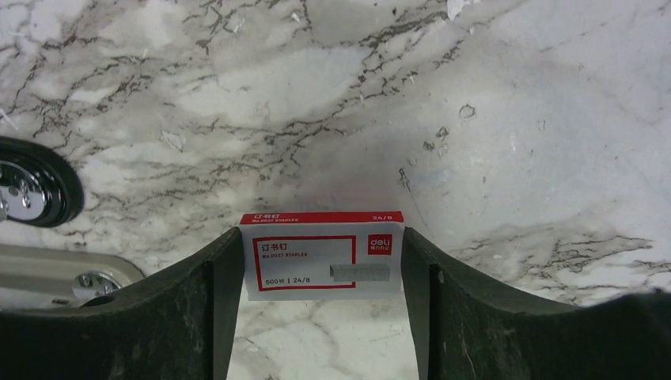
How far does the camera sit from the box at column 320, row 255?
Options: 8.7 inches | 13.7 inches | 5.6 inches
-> 5.6 inches
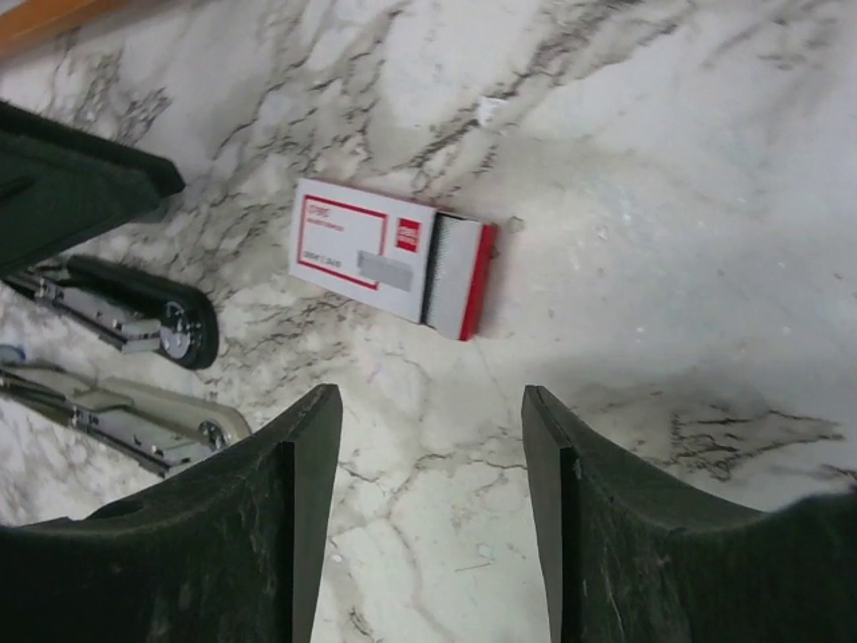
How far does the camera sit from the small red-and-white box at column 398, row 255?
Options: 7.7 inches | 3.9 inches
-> 7.7 inches
